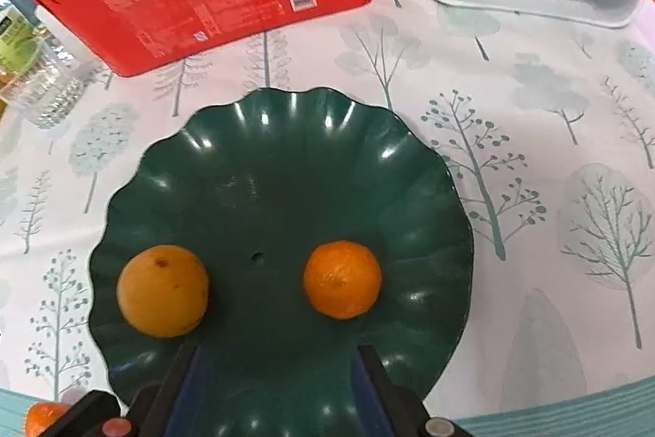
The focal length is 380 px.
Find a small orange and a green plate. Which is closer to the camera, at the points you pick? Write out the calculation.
Small orange: pixel (342, 277), depth ≈ 18.3 cm
Green plate: pixel (262, 178), depth ≈ 25.2 cm
Compare the depths: 18.3 < 25.2
Answer: small orange
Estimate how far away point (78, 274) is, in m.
0.283
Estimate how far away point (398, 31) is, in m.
0.277
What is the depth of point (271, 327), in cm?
21.9
